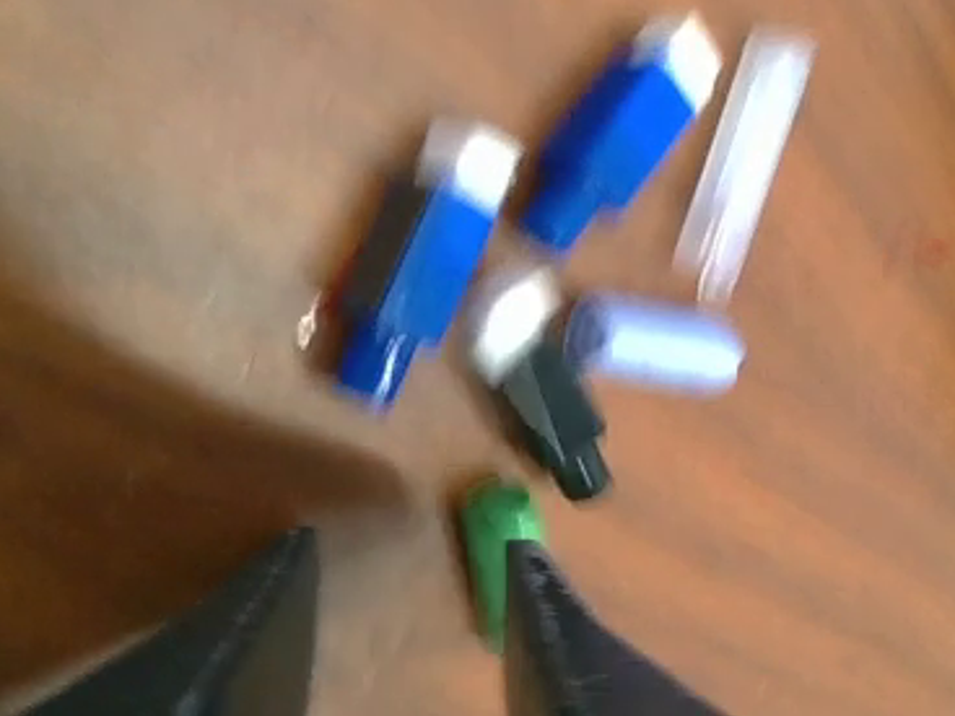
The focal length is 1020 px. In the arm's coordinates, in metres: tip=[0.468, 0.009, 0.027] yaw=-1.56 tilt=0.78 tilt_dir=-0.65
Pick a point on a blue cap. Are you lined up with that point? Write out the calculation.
Blue cap: pixel (374, 364)
Going straight down, the gripper lands at: (369, 532)
Gap right in the image: about -0.004 m
Gap up in the image: about 0.029 m
Image right, in the arm's axes = (cos(yaw), sin(yaw)) = (cos(-1.56), sin(-1.56)) = (0.011, -1.000)
Image up, in the arm's axes = (-sin(yaw), cos(yaw)) = (1.000, 0.011)
Move = gap right * image right + gap up * image up = -0.004 * (0.011, -1.000) + 0.029 * (1.000, 0.011) = (0.029, 0.004) m
Goal = tip + move = (0.468, 0.009) + (0.029, 0.004) = (0.497, 0.013) m
Distance to move = sqrt(0.029^2 + 0.004^2) = 0.029 m
Lined up (within 0.02 m)? 0.029 >= 0.02, so no
